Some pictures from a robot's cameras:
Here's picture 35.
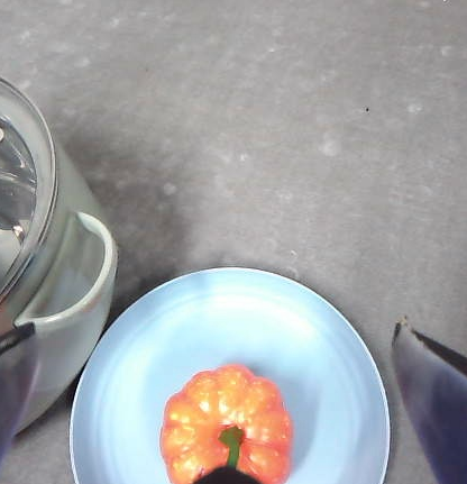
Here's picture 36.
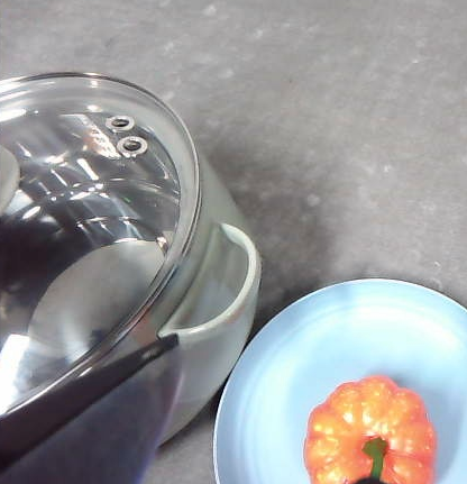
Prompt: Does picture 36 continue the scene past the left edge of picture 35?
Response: yes

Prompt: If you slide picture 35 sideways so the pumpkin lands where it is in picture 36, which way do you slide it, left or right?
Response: right

